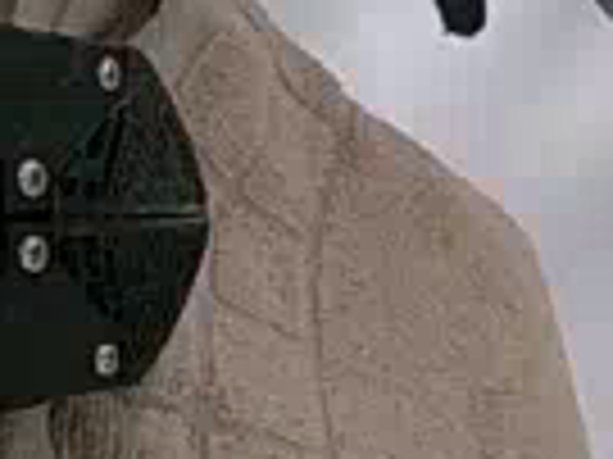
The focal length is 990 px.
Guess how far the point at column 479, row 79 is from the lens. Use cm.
The camera is 49.1 centimetres from the point at column 479, row 79.
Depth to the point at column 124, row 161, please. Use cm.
I'd say 18.8 centimetres.
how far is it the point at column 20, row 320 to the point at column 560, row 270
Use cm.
Roughly 31.2 centimetres.
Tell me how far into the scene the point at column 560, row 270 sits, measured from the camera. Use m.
0.437 metres from the camera.
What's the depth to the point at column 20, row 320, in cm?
About 16.8 centimetres.
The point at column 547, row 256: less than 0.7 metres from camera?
Yes
